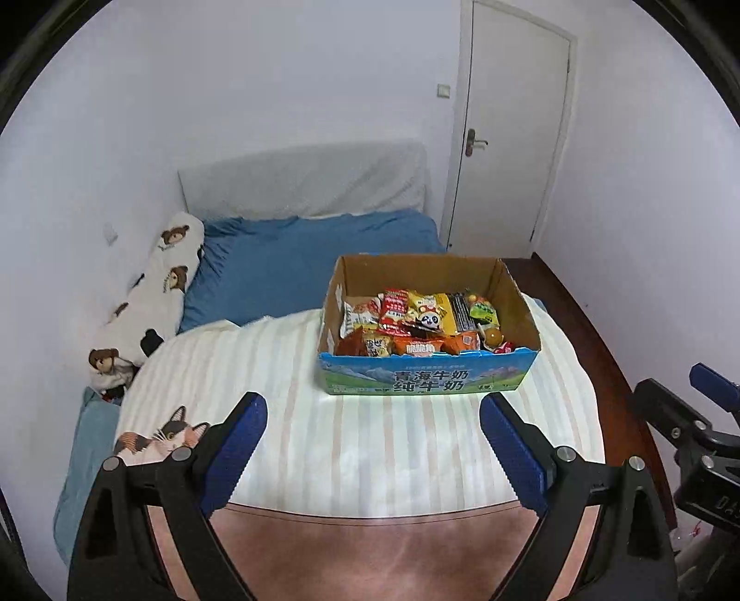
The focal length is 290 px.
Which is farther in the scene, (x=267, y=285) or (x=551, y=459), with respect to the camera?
(x=267, y=285)

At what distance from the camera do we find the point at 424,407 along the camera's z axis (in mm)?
424

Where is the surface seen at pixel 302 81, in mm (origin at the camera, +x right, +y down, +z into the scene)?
(-363, -1217, 1099)

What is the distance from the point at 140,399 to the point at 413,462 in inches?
20.40

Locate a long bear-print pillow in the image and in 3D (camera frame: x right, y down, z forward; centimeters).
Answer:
(157,296), at (-90.2, -7.2, 95.4)

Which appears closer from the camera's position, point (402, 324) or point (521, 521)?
point (521, 521)

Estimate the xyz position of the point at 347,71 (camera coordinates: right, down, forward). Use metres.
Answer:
(-0.130, -1.270, 1.098)

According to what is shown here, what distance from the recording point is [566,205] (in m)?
1.583

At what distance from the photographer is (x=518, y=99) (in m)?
1.212

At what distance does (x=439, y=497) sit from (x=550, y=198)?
7.114ft

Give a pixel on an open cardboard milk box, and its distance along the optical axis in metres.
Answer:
(423,377), 0.401 metres

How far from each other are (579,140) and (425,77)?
43.54 inches

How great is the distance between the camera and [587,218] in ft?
4.666

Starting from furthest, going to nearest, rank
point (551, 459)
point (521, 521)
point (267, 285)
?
point (267, 285) → point (521, 521) → point (551, 459)

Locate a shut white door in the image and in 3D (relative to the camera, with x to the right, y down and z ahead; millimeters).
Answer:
[508,138], at (873, -1109, 1415)

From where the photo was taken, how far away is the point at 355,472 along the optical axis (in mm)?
358

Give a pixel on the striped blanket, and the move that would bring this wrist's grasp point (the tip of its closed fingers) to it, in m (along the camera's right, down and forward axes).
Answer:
(277, 416), offset (-0.148, 0.128, 0.282)

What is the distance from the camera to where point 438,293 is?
23.24 inches

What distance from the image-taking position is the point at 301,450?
1.237 ft

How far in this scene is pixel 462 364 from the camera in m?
0.377

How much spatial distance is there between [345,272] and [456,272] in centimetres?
22.3
